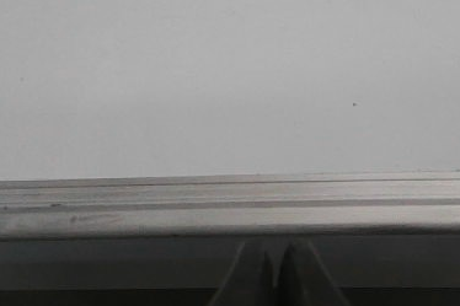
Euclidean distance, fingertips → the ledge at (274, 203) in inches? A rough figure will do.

That's about 4 in.

